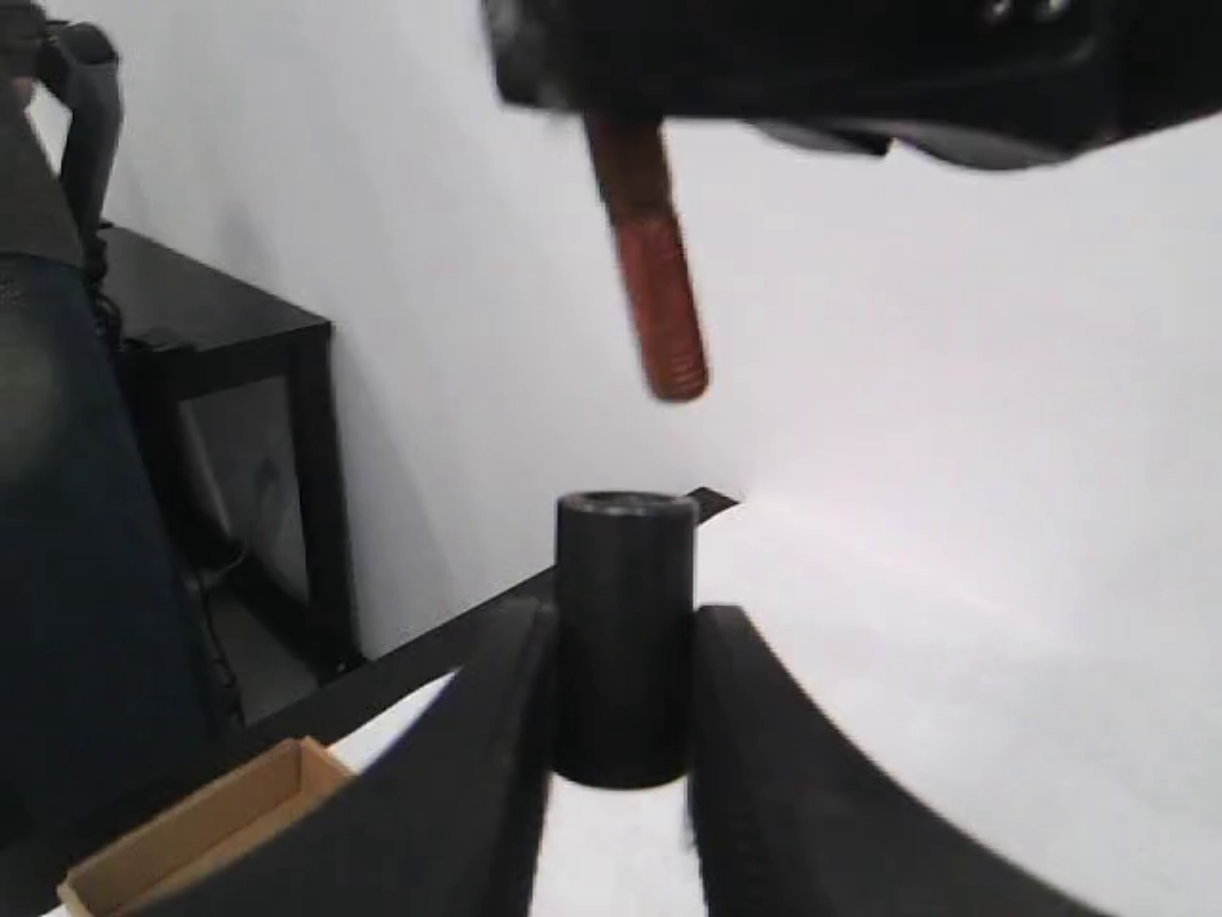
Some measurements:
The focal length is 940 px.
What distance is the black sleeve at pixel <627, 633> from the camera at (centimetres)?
10.8

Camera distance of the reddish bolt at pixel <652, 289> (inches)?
4.7

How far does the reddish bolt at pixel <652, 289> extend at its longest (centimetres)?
3.6

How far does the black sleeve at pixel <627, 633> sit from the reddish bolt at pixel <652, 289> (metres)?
0.043

